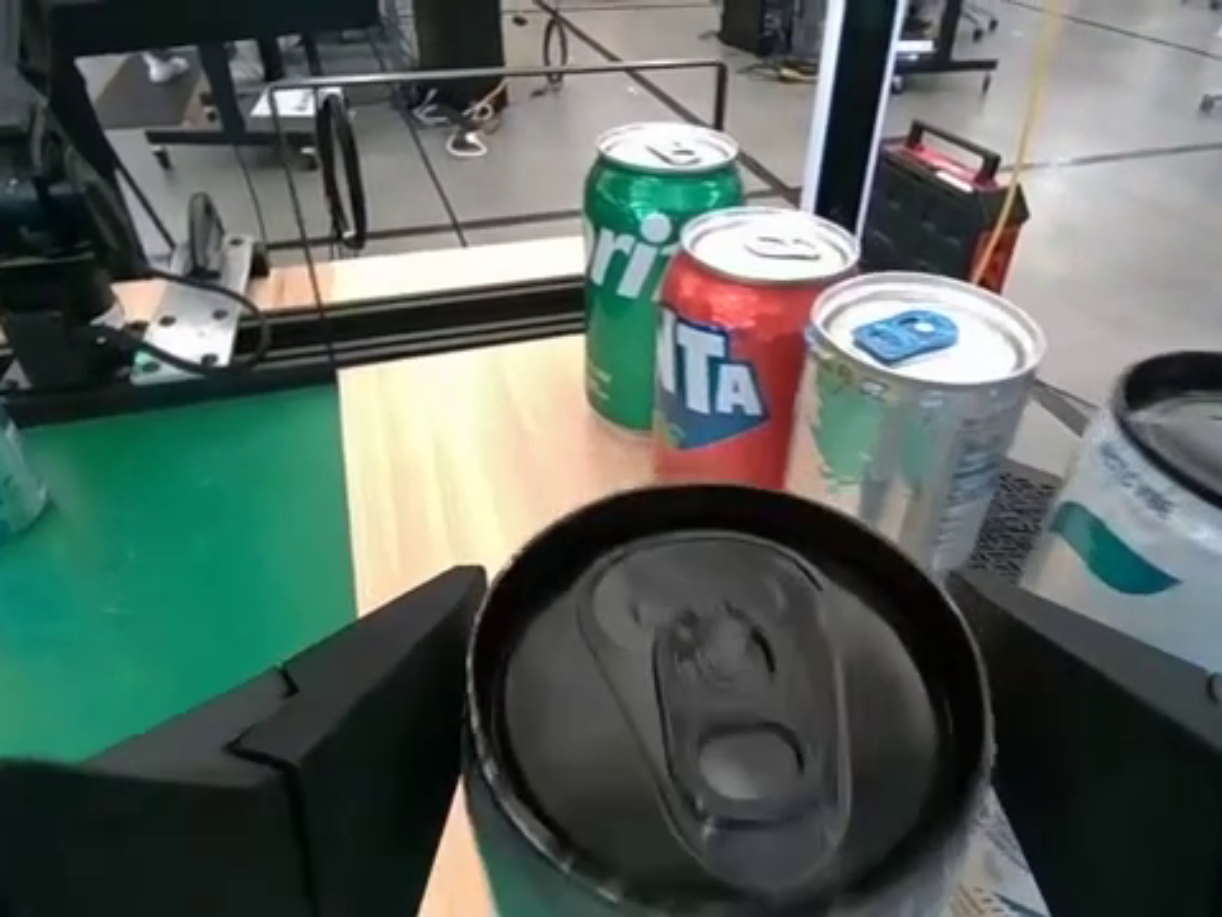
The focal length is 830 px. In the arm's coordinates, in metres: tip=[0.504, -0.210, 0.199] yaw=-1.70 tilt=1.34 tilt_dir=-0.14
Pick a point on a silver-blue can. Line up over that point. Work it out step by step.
Silver-blue can: pixel (915, 406)
Where the gripper would land: (723, 604)
Offset right in the image ≈ 0.049 m
Offset up in the image ≈ 0.075 m
Image right, in the arm's axes = (cos(yaw), sin(yaw)) = (cos(-1.70), sin(-1.70)) = (-0.129, -0.992)
Image up, in the arm's axes = (-sin(yaw), cos(yaw)) = (0.992, -0.129)
Move = offset right × image right + offset up × image up = 0.049 × (-0.129, -0.992) + 0.075 × (0.992, -0.129) = (0.068, -0.058) m
Target = tip + move = (0.504, -0.210) + (0.068, -0.058) = (0.572, -0.268) m
Distance to move = √(0.068² + (-0.058)²) = 0.089 m
Lined up already (within 0.02 m)? 0.089 ≥ 0.02, so no
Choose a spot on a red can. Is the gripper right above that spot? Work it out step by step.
Red can: pixel (749, 345)
Where the gripper would land: (723, 604)
Offset right in the image ≈ 0.021 m
Offset up in the image ≈ 0.138 m
Image right, in the arm's axes = (cos(yaw), sin(yaw)) = (cos(-1.70), sin(-1.70)) = (-0.129, -0.992)
Image up, in the arm's axes = (-sin(yaw), cos(yaw)) = (0.992, -0.129)
Move = offset right × image right + offset up × image up = 0.021 × (-0.129, -0.992) + 0.138 × (0.992, -0.129) = (0.134, -0.039) m
Target = tip + move = (0.504, -0.210) + (0.134, -0.039) = (0.638, -0.249) m
Distance to move = √(0.134² + (-0.039)²) = 0.140 m
Lined up (within 0.02 m)? 0.140 ≥ 0.02, so no
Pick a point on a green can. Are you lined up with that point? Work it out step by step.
Green can: pixel (647, 243)
Where the gripper would land: (723, 604)
Offset right in the image ≈ -0.008 m
Offset up in the image ≈ 0.222 m
Image right, in the arm's axes = (cos(yaw), sin(yaw)) = (cos(-1.70), sin(-1.70)) = (-0.129, -0.992)
Image up, in the arm's axes = (-sin(yaw), cos(yaw)) = (0.992, -0.129)
Move = offset right × image right + offset up × image up = -0.008 × (-0.129, -0.992) + 0.222 × (0.992, -0.129) = (0.221, -0.021) m
Target = tip + move = (0.504, -0.210) + (0.221, -0.021) = (0.725, -0.231) m
Distance to move = √(0.221² + (-0.021)²) = 0.222 m
Lined up (within 0.02 m)? 0.222 ≥ 0.02, so no
